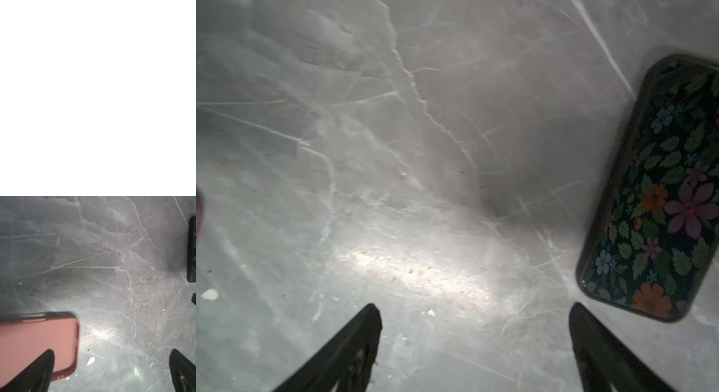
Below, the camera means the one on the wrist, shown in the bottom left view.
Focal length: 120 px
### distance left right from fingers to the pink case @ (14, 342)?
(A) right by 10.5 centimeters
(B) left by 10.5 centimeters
B

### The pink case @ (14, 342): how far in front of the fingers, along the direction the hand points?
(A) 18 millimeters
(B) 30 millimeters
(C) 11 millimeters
B

